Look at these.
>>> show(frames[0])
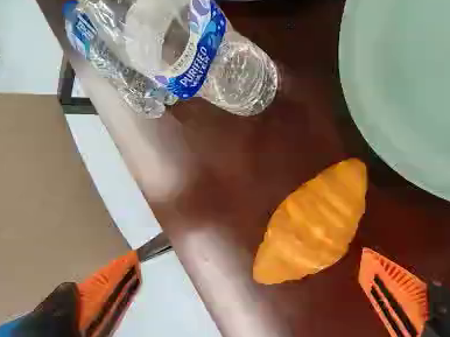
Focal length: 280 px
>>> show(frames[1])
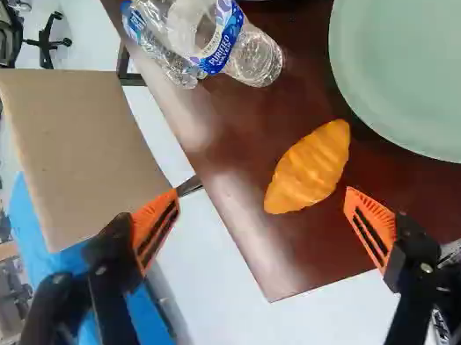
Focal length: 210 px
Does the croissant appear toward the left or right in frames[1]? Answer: right
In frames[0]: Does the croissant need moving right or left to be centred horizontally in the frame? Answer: left
